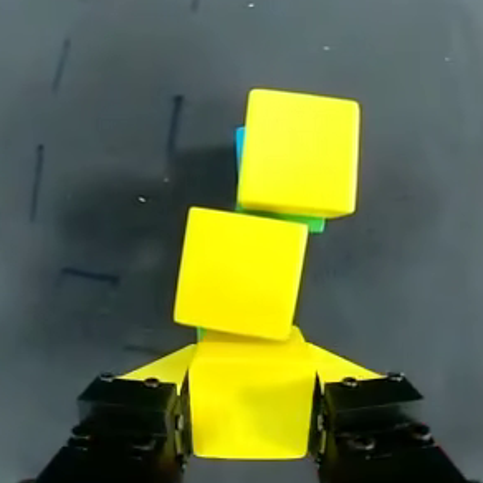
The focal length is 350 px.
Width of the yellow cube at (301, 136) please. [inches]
1.1 inches.
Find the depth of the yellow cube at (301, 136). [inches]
3.4 inches.
